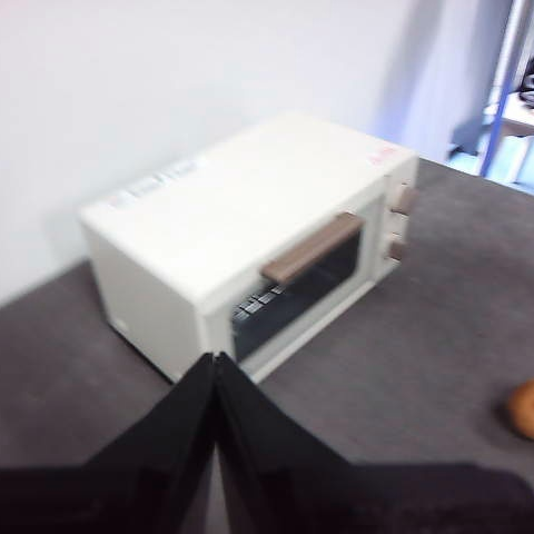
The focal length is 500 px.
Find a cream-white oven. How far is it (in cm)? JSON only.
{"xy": [236, 249], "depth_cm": 48.9}
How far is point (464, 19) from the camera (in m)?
1.353
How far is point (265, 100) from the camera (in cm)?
96.3
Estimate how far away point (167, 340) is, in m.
0.543
